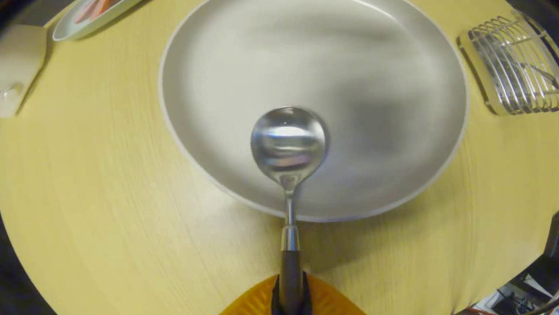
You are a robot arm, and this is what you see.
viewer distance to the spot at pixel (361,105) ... 150mm
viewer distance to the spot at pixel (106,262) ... 162mm
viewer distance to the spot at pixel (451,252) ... 145mm
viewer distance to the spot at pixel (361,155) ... 148mm
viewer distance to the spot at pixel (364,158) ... 147mm
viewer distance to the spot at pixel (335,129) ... 151mm
